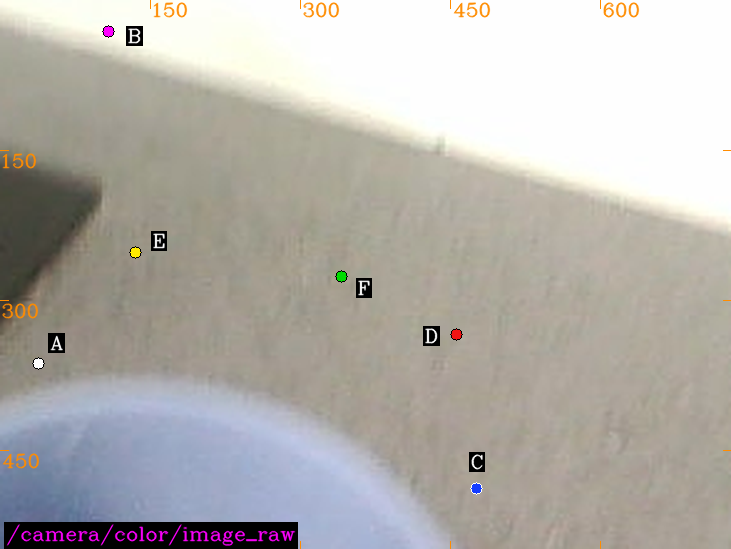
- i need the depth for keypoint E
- 39 cm
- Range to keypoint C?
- 33 cm
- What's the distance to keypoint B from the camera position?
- 50 cm
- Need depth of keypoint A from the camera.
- 34 cm
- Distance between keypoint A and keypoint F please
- 11 cm
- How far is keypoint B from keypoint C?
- 26 cm
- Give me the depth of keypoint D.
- 39 cm
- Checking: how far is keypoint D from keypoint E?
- 11 cm
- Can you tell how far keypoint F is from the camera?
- 40 cm
